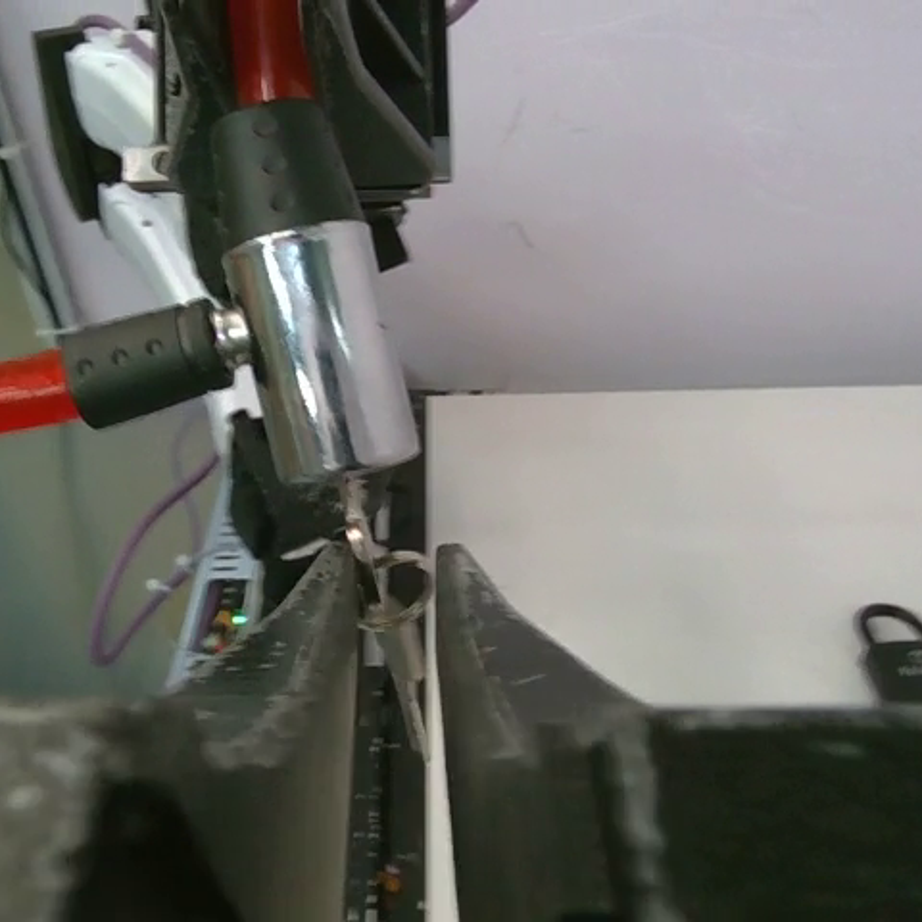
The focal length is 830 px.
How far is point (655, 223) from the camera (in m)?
0.703
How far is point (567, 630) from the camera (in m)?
0.515
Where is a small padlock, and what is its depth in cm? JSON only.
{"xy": [921, 673], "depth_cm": 44.6}
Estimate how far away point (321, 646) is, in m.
0.101
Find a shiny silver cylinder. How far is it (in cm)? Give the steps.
Pixel: (339, 413)
Edge pixels: (291, 229), (349, 473)
Apparent span = √((349 − 291)² + (473 − 229)²) = 251 px
Physical span ≈ 3.9 cm
Distance = focal length × physical span ÷ apparent span = 830 × 3.9 ÷ 251 = 12.9 cm
